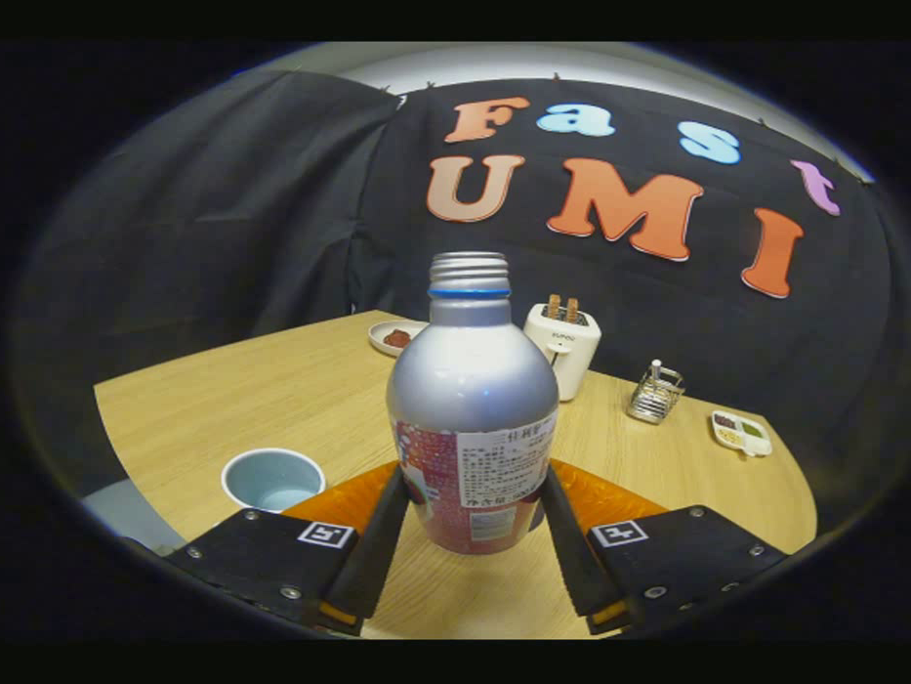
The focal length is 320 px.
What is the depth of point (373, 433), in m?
0.395
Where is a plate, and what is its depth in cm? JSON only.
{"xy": [386, 327], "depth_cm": 79.0}
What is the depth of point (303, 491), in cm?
21.1
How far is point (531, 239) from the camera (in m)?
0.822
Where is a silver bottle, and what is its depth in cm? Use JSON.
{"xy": [473, 383], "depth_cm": 9.8}
